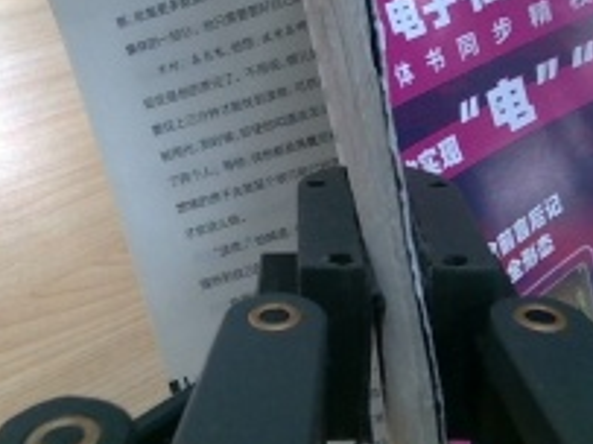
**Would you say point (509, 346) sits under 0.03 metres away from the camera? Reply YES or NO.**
NO.

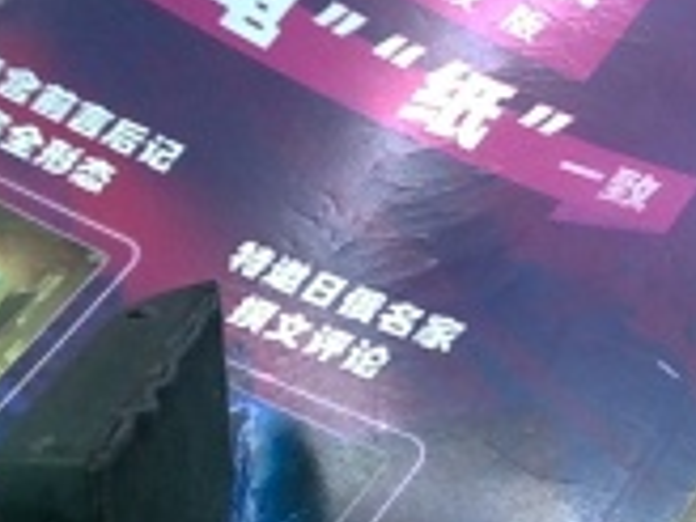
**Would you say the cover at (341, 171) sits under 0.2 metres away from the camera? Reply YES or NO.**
YES.

